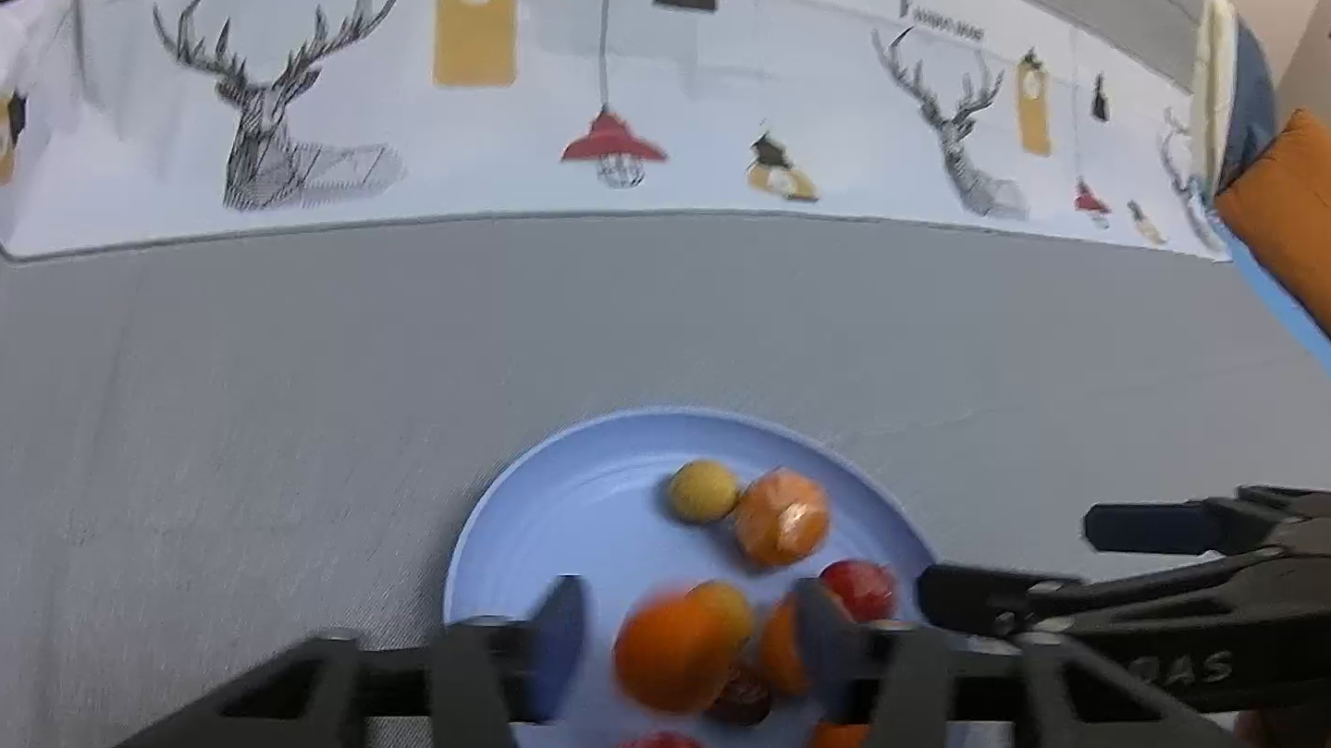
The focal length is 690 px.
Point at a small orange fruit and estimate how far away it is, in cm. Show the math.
Position in the image: (783, 515)
Edges: (743, 549), (820, 487)
Size in pixels = √((820 − 743)² + (549 − 487)²) = 99 px
True size ≈ 3.9 cm
Distance from the camera = focal length × true size ÷ size in pixels = 690 × 3.9 ÷ 99 = 27.2 cm
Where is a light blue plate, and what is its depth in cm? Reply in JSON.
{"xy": [577, 507], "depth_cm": 26.6}
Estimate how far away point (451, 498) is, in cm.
26.2
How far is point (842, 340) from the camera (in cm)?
40.6
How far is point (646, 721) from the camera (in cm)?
21.8
